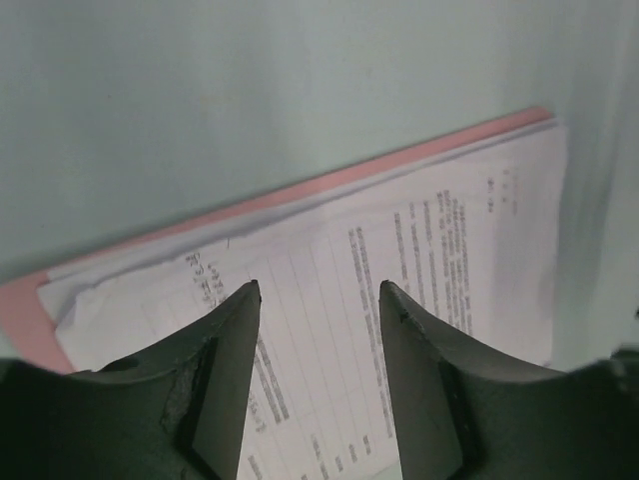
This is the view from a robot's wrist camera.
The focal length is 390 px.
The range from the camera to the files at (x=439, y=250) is 22 centimetres.
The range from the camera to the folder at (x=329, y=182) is 18 centimetres.
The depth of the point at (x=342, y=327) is 22 centimetres.
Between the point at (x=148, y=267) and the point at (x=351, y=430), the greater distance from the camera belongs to the point at (x=351, y=430).
